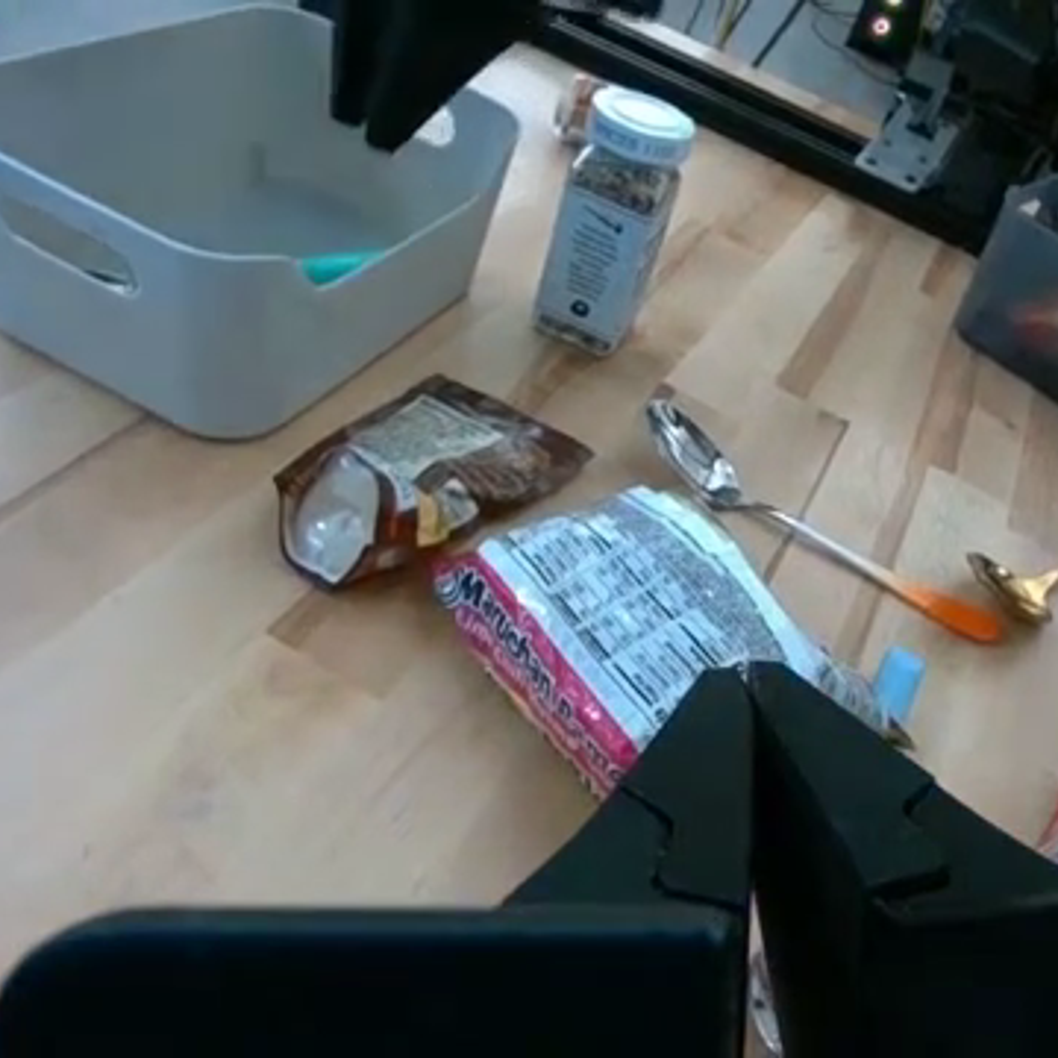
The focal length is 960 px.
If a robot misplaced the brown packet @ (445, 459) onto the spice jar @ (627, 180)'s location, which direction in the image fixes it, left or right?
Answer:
Left
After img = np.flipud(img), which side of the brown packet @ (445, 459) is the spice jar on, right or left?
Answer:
Right
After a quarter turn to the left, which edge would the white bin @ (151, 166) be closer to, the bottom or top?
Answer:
Bottom
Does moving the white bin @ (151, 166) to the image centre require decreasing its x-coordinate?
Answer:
No
